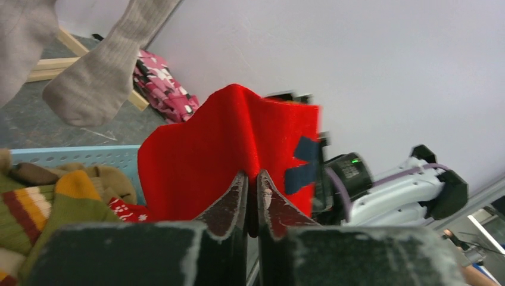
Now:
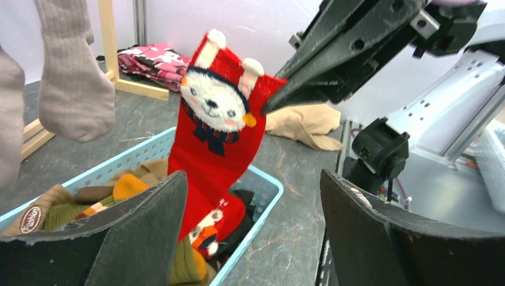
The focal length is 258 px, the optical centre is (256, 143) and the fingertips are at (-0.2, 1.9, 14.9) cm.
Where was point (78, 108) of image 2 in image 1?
[90, 95]
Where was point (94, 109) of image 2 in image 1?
[103, 102]
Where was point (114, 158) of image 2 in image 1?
[75, 148]
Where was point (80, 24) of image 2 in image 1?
[146, 34]
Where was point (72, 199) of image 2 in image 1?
[8, 170]
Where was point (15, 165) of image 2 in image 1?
out of view
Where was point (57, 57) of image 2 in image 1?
[109, 48]
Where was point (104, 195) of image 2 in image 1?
[44, 182]
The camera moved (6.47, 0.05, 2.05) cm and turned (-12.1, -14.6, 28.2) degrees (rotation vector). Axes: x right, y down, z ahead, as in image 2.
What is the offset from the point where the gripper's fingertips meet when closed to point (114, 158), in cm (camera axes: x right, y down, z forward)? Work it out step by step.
Same point in image 1: (75, 148)
Lens distortion: small
Without the rotation = (75, 148) rotated by (12.1, 14.6, -28.2) degrees = (167, 157)
Disparity in x = 167 - 114 = 53 px
Pixels from centre = 167 - 256 = -89 px
Depth = (focal length * move right - pixels from centre * move ahead) / disparity = (258 * 6.47 - (-89) * 2.05) / 53 = (1669.26 - (-182.45)) / 53 = 1851.71 / 53 = 34.9 cm
Right of the camera: about -19.4 cm
Down from the camera: about 2.0 cm
From the fingertips = (right, down, depth) - fingertips = (-19.4, 2.0, 34.9) - (-0.2, 1.9, 14.9) = (-19.2, 0.1, 20.0) cm
Between the fingers? no
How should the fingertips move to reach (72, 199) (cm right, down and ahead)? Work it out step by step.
Same point in image 1: (8, 170)
Lens distortion: small
Without the rotation = (8, 170) rotated by (12.1, 14.6, -28.2) degrees = (136, 195)
Disparity in x = 136 - 72 = 64 px
Pixels from centre = 136 - 256 = -120 px
Depth = (focal length * move right - pixels from centre * move ahead) / disparity = (258 * 6.47 - (-120) * 2.05) / 64 = (1669.26 - (-246)) / 64 = 1915.26 / 64 = 29.9 cm
Right of the camera: about -21.6 cm
Down from the camera: about 6.5 cm
From the fingertips = (right, down, depth) - fingertips = (-21.6, 6.5, 29.9) - (-0.2, 1.9, 14.9) = (-21.4, 4.6, 15.0) cm
Between the fingers? no
